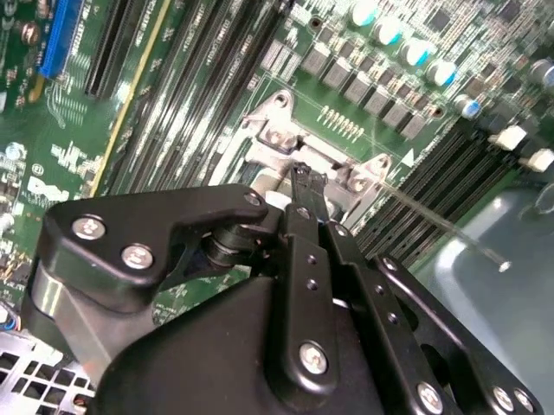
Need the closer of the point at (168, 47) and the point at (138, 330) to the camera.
The point at (138, 330).
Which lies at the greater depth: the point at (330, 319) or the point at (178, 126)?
The point at (178, 126).
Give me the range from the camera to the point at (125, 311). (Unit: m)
~0.070 m.
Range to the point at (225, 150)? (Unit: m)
~0.156 m.
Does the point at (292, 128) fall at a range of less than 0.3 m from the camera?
Yes.
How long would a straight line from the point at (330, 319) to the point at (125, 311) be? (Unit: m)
~0.044 m.
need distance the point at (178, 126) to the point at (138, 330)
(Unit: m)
~0.102 m.
